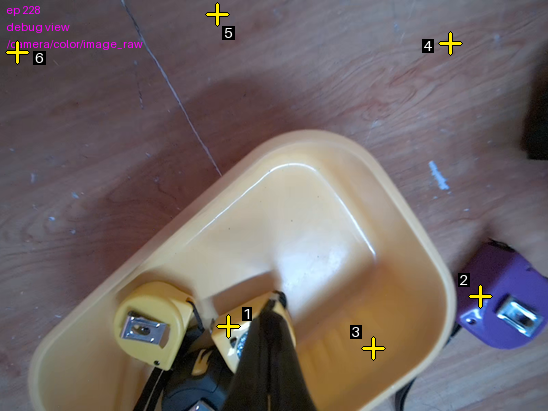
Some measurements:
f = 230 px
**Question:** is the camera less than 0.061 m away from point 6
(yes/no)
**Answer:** no

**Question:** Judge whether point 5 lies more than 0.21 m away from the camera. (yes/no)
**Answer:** no

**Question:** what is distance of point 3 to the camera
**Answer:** 0.176 m

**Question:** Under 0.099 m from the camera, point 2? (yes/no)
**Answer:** no

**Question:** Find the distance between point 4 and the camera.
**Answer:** 0.177 m

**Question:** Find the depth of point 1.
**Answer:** 0.177 m

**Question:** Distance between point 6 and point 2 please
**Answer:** 0.388 m

